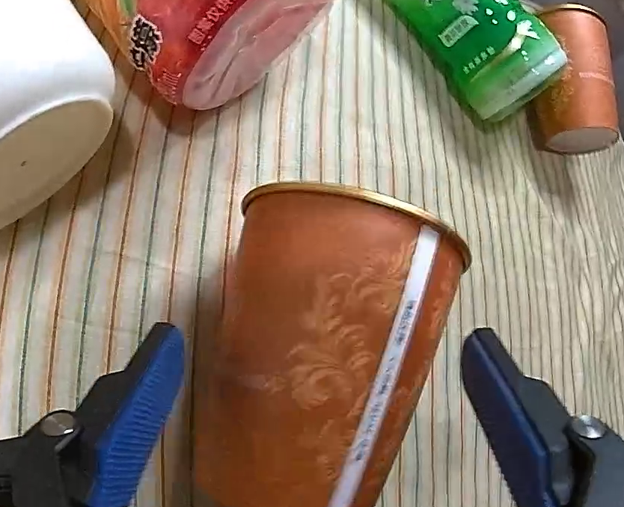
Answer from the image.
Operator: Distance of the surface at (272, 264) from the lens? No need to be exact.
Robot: 115 mm.
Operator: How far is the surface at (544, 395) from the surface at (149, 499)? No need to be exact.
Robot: 117 mm.
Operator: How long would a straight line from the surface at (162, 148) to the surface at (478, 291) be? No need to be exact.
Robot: 156 mm.
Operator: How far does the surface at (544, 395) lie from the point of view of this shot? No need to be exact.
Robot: 84 mm.
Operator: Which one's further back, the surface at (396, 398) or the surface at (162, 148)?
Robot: The surface at (162, 148).
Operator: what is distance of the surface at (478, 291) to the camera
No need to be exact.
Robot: 213 mm.
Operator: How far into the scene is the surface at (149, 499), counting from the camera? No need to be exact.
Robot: 125 mm.
